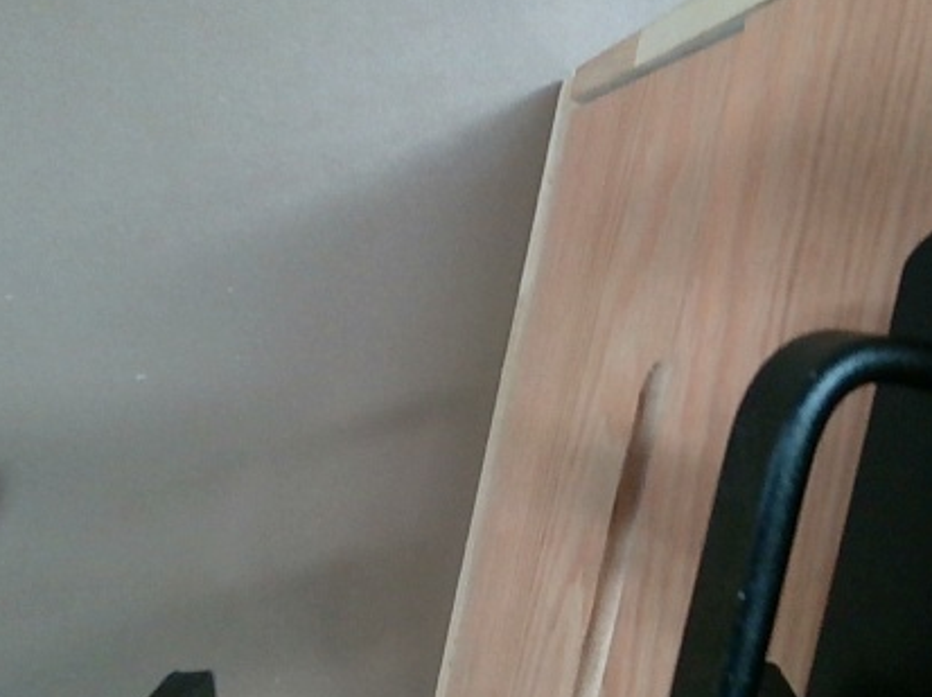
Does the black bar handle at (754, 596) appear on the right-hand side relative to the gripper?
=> Yes.
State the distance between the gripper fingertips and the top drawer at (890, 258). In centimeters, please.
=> 10.3
